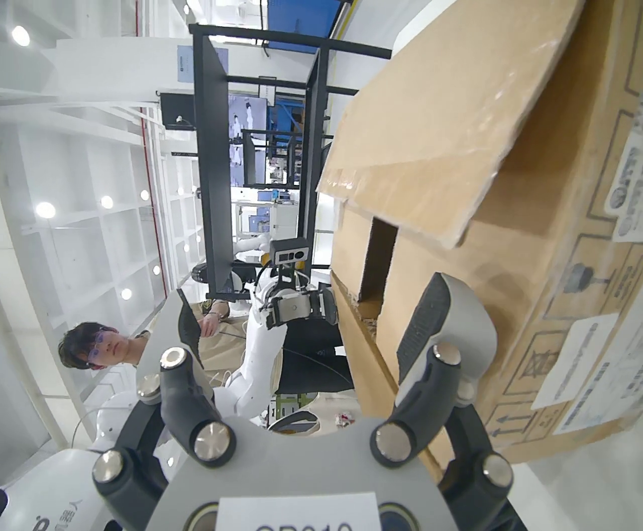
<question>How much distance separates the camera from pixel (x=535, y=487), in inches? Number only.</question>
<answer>8.1</answer>
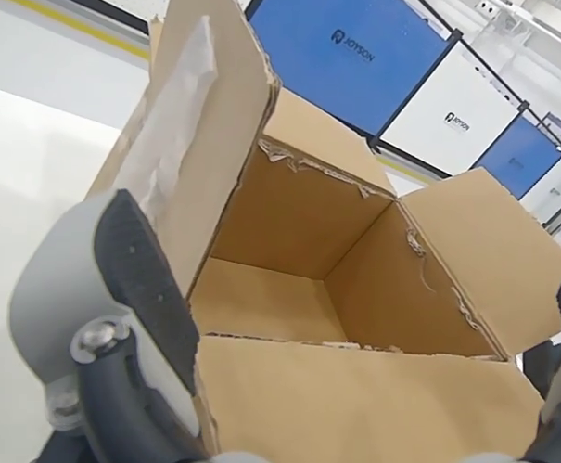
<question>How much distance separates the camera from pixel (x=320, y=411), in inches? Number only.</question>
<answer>8.0</answer>
